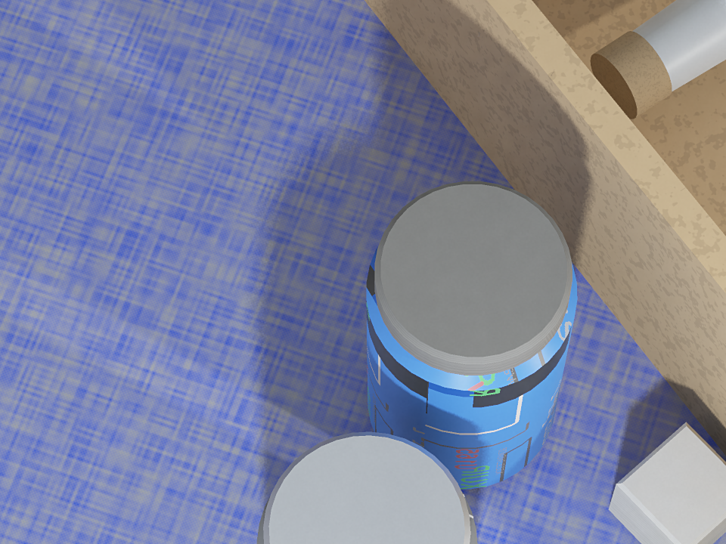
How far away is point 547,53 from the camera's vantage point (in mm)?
895

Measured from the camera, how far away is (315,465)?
33.21 inches

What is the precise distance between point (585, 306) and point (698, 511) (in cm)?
10.7

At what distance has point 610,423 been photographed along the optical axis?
96.9cm

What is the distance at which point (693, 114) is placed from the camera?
101.5 centimetres

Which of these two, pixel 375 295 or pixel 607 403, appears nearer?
pixel 375 295

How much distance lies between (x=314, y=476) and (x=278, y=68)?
240 millimetres

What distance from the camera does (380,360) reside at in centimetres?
87.3

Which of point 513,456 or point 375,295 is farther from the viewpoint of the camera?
point 513,456

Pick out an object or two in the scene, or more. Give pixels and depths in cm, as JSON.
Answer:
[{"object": "jar", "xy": [470, 328], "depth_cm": 83.4}]

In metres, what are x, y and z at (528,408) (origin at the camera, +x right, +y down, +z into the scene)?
(0.058, 0.048, 0.884)

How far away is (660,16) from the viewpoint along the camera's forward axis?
977 millimetres

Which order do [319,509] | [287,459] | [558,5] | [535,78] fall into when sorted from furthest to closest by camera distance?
[558,5]
[287,459]
[535,78]
[319,509]

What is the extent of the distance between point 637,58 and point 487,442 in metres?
0.169

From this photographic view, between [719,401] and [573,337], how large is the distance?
7.4 cm

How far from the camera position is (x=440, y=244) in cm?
84.5

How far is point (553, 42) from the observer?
0.896 meters

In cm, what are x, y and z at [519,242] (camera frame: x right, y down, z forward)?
(5.3, -1.0, 84.5)
